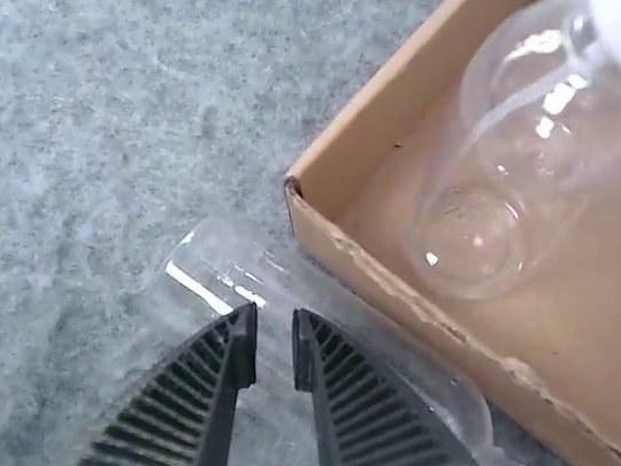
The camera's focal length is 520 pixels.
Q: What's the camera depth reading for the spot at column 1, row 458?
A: about 6.7 inches
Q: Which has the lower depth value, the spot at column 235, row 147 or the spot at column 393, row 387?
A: the spot at column 393, row 387
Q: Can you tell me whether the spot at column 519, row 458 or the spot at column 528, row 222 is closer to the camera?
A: the spot at column 519, row 458
